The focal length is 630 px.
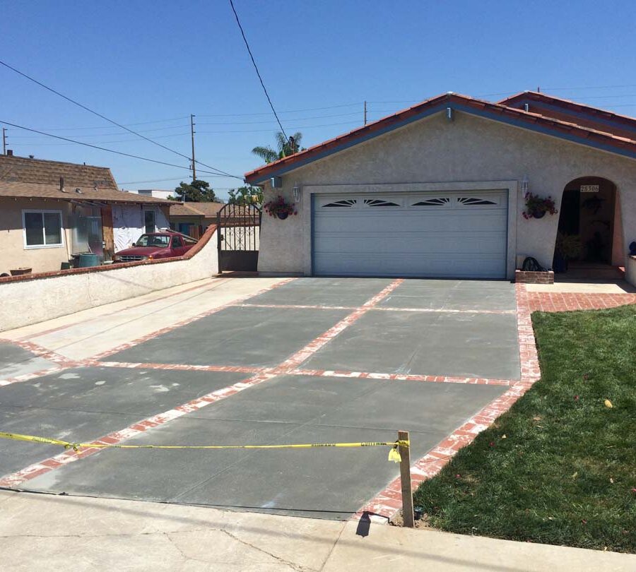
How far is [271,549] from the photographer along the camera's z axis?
4.26 metres

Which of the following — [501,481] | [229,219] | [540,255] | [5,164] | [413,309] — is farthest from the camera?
[5,164]

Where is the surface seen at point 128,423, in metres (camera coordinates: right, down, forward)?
(-2.08, 1.51, 6.90)

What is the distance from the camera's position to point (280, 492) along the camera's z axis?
16.7 feet

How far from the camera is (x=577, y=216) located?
19.2 m

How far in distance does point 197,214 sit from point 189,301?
89.7 ft

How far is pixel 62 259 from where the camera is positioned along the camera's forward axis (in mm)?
23297

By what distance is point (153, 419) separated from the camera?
7004mm

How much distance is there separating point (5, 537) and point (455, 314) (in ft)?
29.9

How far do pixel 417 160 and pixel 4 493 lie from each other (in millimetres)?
13583

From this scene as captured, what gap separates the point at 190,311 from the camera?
13.8 m

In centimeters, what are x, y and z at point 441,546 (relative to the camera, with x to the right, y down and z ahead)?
(83, 176, 422)

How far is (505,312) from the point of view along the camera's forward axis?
1208cm

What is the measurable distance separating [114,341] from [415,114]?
9.55 m

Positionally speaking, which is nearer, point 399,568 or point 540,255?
point 399,568

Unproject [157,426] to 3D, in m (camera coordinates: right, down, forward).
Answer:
(-1.73, 1.52, 6.75)

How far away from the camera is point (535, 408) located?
6562 mm

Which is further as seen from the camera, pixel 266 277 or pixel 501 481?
pixel 266 277

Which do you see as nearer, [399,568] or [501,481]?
[399,568]

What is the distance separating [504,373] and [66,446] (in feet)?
17.5

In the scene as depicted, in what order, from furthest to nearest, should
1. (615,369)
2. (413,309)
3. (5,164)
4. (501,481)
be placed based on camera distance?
1. (5,164)
2. (413,309)
3. (615,369)
4. (501,481)

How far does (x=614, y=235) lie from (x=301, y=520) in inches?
608

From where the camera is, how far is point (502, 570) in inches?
153
